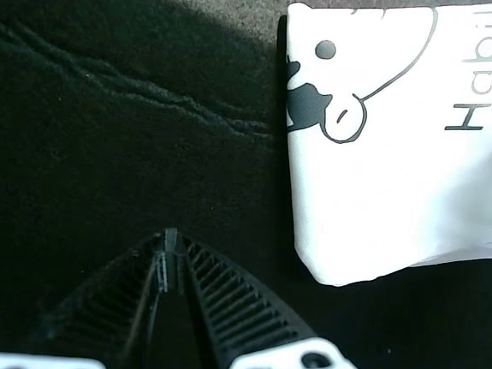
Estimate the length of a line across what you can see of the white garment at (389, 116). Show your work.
Actual size ~ 13.9 cm
Opposite edges: (389, 9), (389, 272)
Size in pixels = 272 - 9 = 263 px
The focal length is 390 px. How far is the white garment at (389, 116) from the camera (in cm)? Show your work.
Distance from the camera = focal length * actual size / size in pixels = 390 * 13.9 / 263 = 20.6 cm
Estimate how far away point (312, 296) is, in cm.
23.5
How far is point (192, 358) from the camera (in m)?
0.24
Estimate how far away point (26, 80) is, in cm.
19.6
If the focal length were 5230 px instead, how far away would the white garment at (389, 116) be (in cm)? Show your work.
Distance from the camera = focal length * actual size / size in pixels = 5230 * 13.9 / 263 = 276.4 cm
